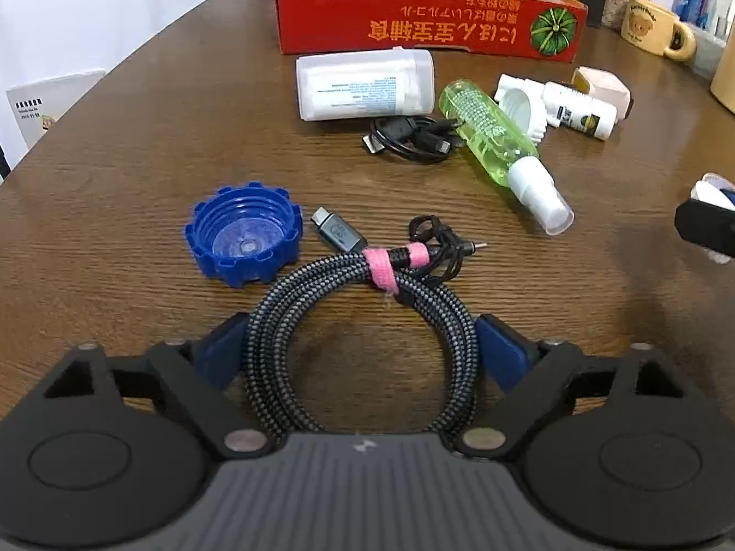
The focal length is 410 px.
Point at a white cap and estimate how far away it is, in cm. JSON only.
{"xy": [530, 180], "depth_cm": 20.0}
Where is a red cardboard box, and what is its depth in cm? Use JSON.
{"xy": [333, 6], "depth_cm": 34.1}
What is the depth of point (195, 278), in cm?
18.1
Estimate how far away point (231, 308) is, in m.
0.17
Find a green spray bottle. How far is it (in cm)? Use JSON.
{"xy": [500, 146], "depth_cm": 21.8}
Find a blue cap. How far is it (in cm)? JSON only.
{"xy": [242, 234], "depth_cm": 18.1}
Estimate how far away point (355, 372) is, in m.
0.15
